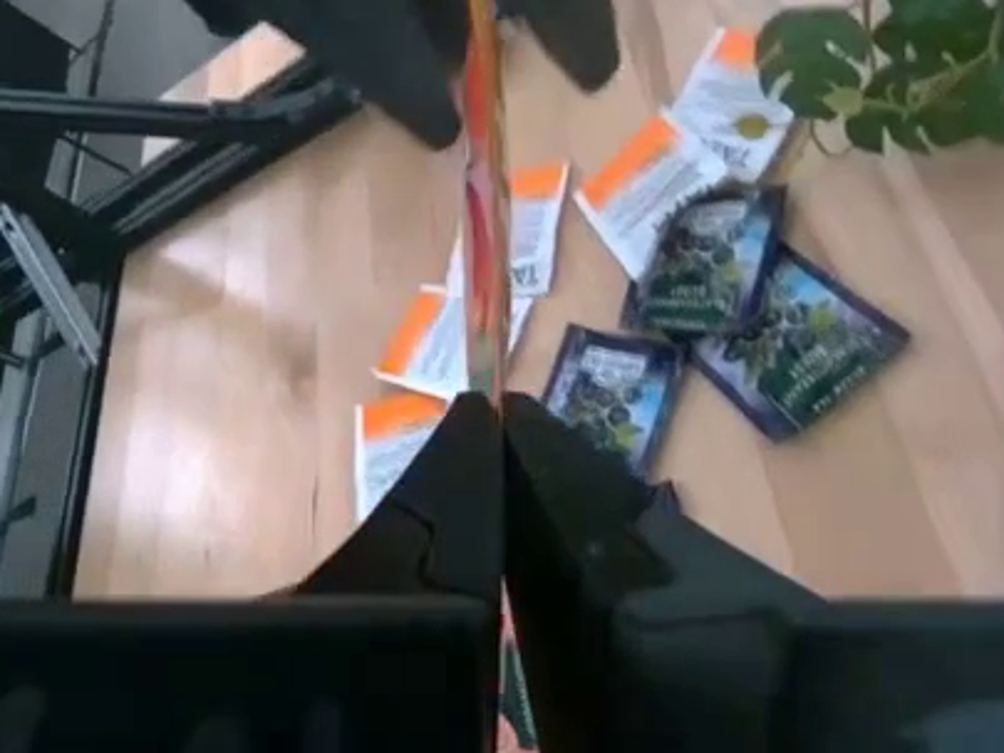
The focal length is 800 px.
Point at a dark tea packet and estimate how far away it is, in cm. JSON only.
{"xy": [618, 372], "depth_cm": 37.2}
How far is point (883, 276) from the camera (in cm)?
31.9
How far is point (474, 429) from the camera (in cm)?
9.0
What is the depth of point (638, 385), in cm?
36.2
